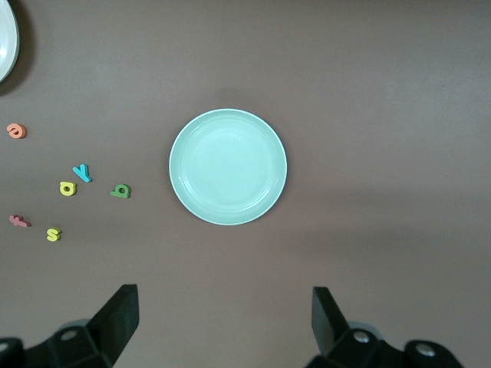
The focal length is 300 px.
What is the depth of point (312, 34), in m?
0.483
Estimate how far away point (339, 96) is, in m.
0.501
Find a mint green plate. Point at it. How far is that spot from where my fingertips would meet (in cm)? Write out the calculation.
Where the fingertips would meet: pixel (227, 293), depth: about 16.4 cm
Mint green plate: pixel (227, 162), depth: about 52.1 cm
Forward = object depth - fingertip depth = 52.1 - 16.4 = 35.7 cm
Right of the fingertips: about -2.4 cm
Down from the fingertips: about -9.9 cm
Total distance = sqrt(forward^2 + right^2 + down^2) = sqrt(35.7^2 + (-2.4)^2 + (-9.9)^2) = 37.1 cm
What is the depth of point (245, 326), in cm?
58.9
